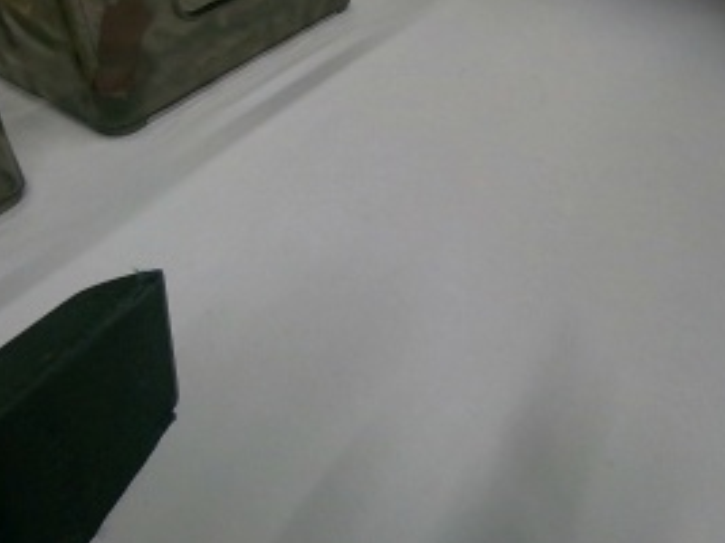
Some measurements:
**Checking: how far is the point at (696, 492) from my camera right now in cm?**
14.3

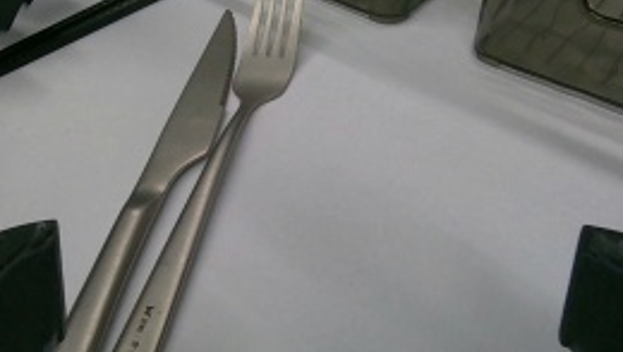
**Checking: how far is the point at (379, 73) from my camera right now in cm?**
21.3

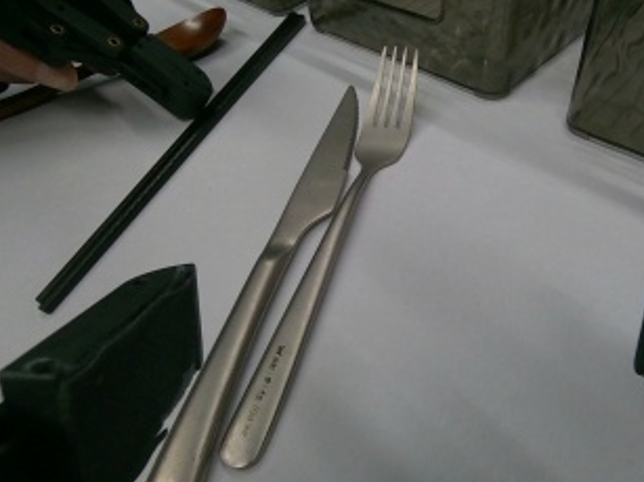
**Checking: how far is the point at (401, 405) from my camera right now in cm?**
13.5

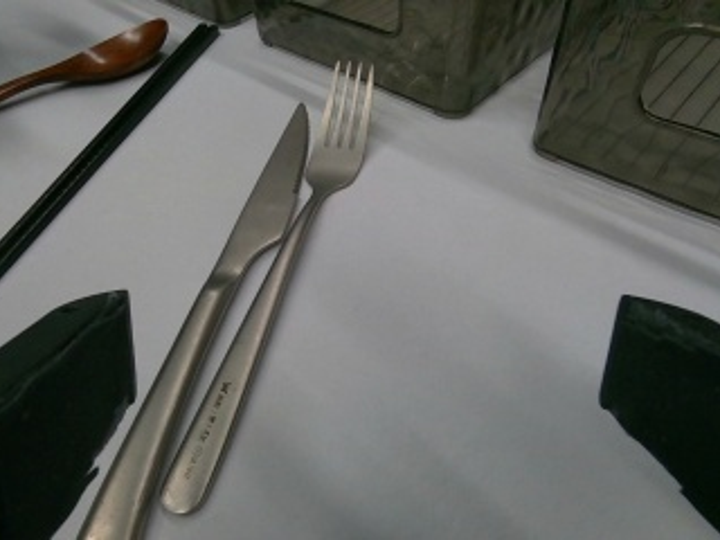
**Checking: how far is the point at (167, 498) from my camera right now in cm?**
12.9

